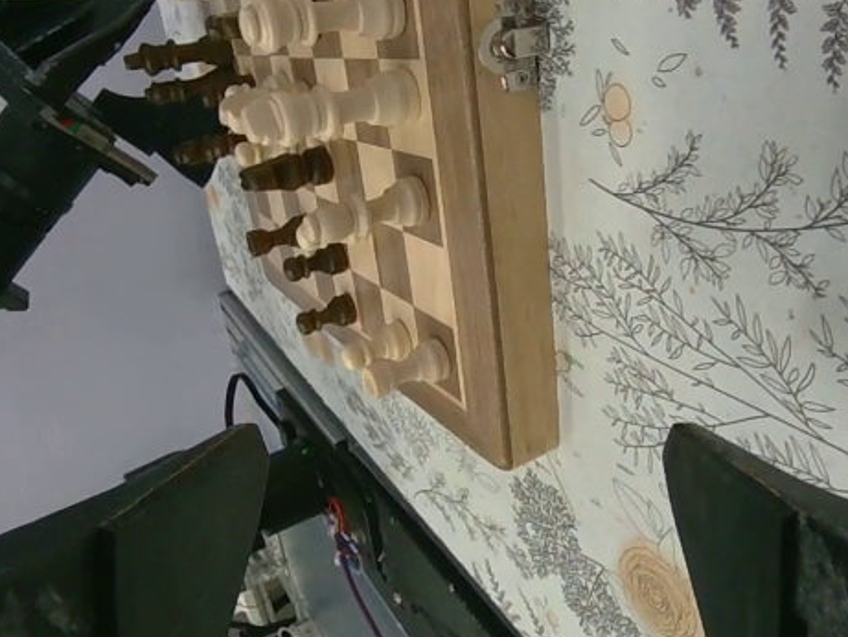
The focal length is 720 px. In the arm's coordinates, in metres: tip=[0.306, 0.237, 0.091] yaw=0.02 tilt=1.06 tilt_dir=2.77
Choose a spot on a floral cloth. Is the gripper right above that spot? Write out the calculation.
Floral cloth: pixel (795, 91)
Spot straight below the gripper: (729, 341)
Gap right in the picture ≈ 0.006 m
Gap up in the picture ≈ 0.063 m
Picture right, in the arm's axes = (cos(yaw), sin(yaw)) = (cos(0.02), sin(0.02)) = (1.000, 0.020)
Picture up, in the arm's axes = (-sin(yaw), cos(yaw)) = (-0.020, 1.000)
Move = gap right × picture right + gap up × picture up = 0.006 × (1.000, 0.020) + 0.063 × (-0.020, 1.000) = (0.005, 0.063) m
Target = tip + move = (0.306, 0.237) + (0.005, 0.063) = (0.311, 0.300) m
Length of the move = √(0.005² + 0.063²) = 0.063 m
Lined up (within 0.02 m)? 0.063 ≥ 0.02, so no
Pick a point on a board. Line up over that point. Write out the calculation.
Board: pixel (464, 277)
Spot straight below the gripper: (729, 341)
Gap right in the picture ≈ -0.088 m
Gap up in the picture ≈ -0.010 m, ignoring height (the point only appears above the landing spot because of the viewpoint)
Picture right, in the arm's axes = (cos(yaw), sin(yaw)) = (cos(0.02), sin(0.02)) = (1.000, 0.020)
Picture up, in the arm's axes = (-sin(yaw), cos(yaw)) = (-0.020, 1.000)
Move = gap right × picture right + gap up × picture up = -0.088 × (1.000, 0.020) + (-0.010) × (-0.020, 1.000) = (-0.088, -0.012) m
Target = tip + move = (0.306, 0.237) + (-0.088, -0.012) = (0.218, 0.225) m
Length of the move = √((-0.088)² + (-0.012)²) = 0.089 m
Lined up before moving (within 0.02 m)? 0.089 ≥ 0.02, so no
